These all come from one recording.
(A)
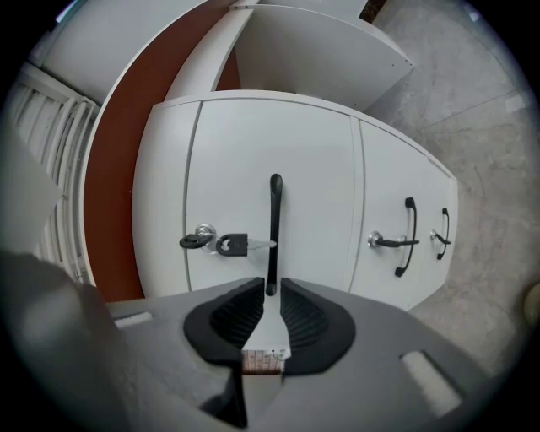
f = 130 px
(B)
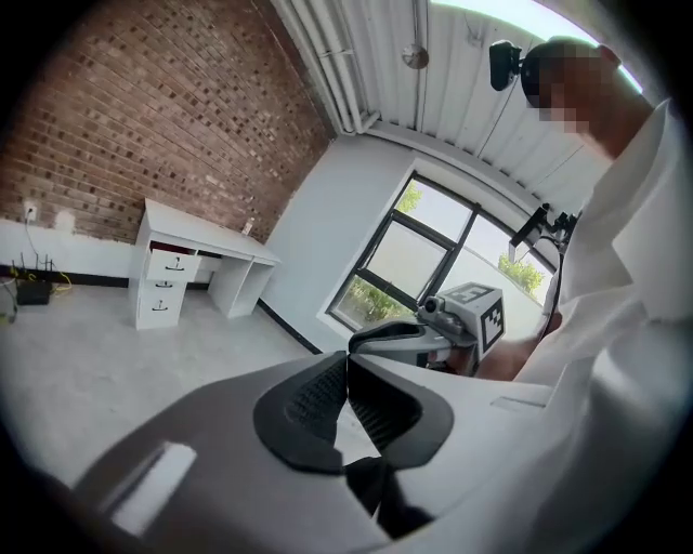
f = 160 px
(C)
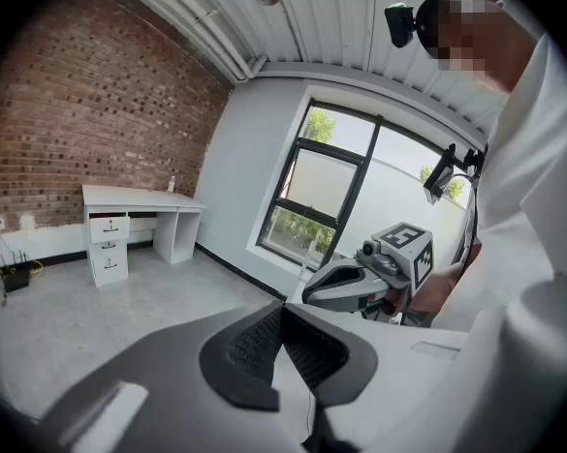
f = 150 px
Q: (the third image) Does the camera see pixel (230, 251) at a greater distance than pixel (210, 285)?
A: yes
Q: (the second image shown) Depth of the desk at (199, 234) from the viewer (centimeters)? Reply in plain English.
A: The desk at (199, 234) sits 85.7cm from the camera.
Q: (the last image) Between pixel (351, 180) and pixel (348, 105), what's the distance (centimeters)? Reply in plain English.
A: Pixel (351, 180) and pixel (348, 105) sit about 106.8cm from each other.
